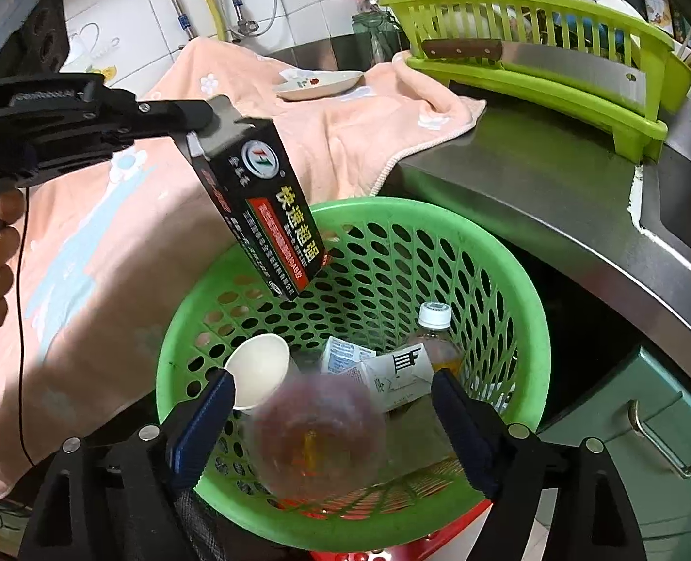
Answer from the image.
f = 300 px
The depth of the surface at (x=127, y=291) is 219 mm.
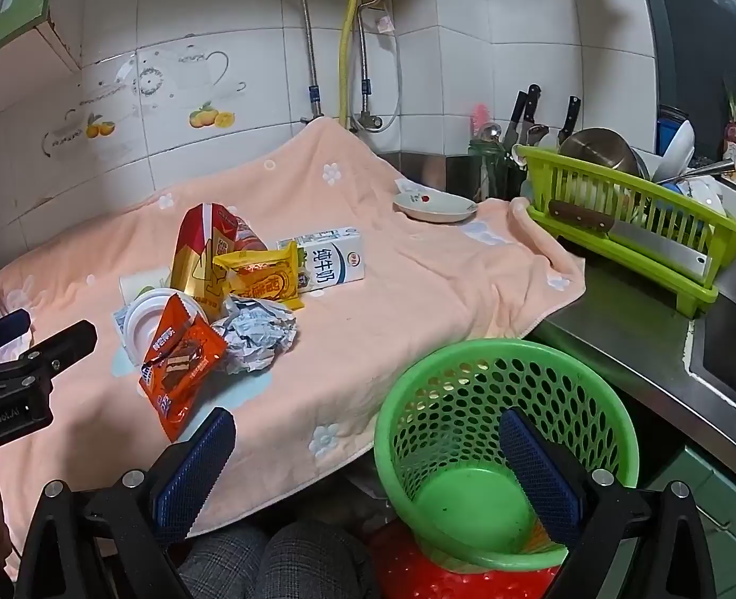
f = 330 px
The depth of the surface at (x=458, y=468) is 456 mm.
